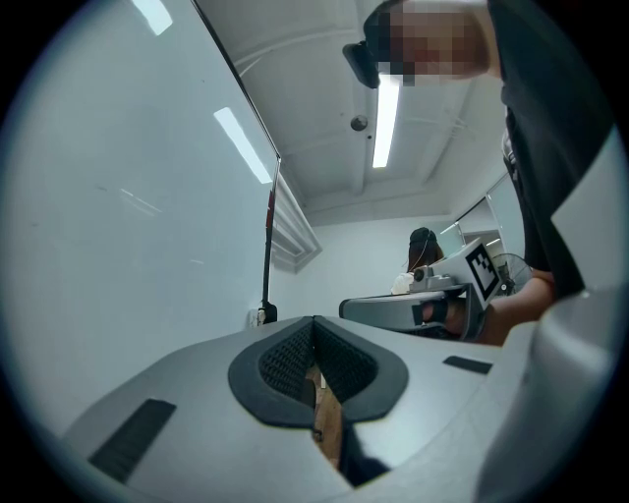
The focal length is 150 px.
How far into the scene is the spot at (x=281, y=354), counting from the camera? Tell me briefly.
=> The spot at (x=281, y=354) lies at roughly 72 mm from the camera.
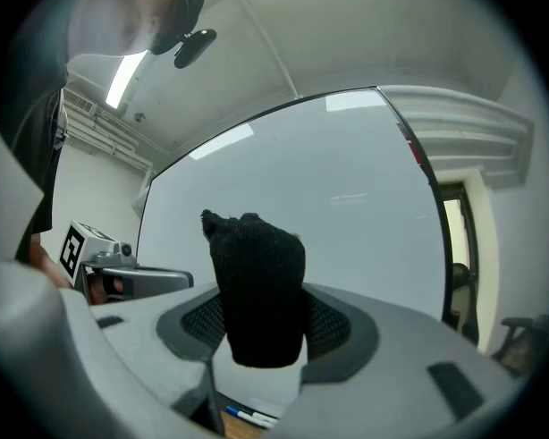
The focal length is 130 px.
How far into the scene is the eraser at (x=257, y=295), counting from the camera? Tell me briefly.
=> The eraser at (x=257, y=295) lies at roughly 87 mm from the camera.
